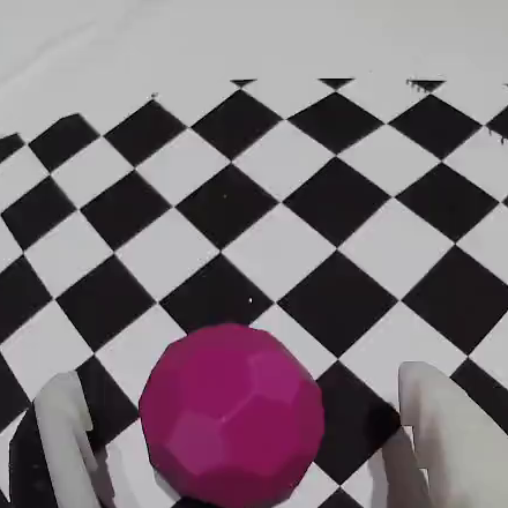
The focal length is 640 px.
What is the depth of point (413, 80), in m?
0.18
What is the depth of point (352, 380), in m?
0.13
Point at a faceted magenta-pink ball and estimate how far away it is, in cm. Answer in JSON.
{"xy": [233, 416], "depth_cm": 9.6}
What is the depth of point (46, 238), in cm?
15.3
